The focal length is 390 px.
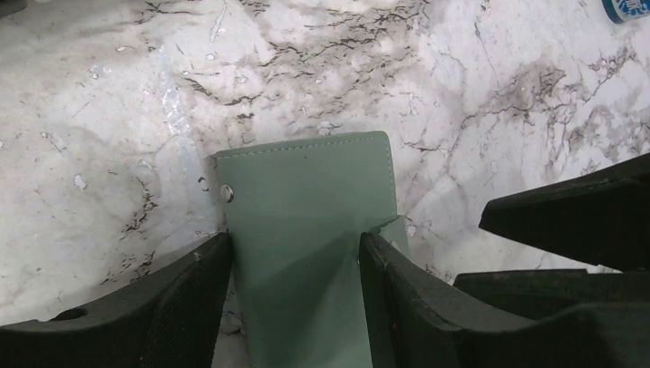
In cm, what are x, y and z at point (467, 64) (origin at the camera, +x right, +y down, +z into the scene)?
(8.5, -7.1, 23.8)

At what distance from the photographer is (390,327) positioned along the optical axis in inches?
3.72

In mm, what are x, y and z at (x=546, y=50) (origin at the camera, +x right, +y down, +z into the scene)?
(160, -97, 290)

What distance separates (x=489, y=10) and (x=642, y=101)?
252 mm

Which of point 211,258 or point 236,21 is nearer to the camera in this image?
point 211,258

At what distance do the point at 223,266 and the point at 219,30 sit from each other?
90 mm

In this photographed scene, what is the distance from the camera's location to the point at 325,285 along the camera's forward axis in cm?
15.9

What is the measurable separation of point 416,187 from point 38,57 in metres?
0.171

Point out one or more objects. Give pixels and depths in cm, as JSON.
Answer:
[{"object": "sage-green card holder", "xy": [305, 197], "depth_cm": 15.3}]

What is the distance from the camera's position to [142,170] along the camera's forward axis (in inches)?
5.31

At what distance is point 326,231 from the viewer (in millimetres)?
158

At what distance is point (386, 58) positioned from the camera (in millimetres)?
201

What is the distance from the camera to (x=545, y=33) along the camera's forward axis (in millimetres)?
289

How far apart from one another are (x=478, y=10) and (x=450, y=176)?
0.348 ft

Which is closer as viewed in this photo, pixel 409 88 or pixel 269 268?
pixel 269 268

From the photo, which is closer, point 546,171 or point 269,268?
point 269,268

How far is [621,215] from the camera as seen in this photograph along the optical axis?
14.9 centimetres

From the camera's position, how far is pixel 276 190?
14.7 centimetres
